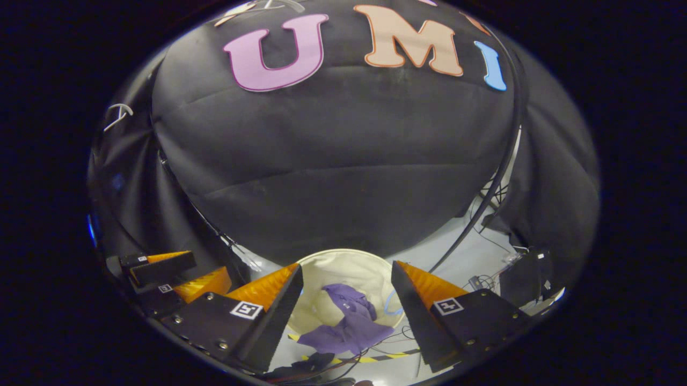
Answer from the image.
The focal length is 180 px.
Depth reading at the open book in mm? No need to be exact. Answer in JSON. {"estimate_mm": null}
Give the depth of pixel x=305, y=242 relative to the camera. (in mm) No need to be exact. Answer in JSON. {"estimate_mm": 732}
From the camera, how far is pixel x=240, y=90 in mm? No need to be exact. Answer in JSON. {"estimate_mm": 314}
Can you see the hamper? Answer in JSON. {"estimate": true}
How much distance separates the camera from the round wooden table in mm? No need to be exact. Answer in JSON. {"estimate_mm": null}
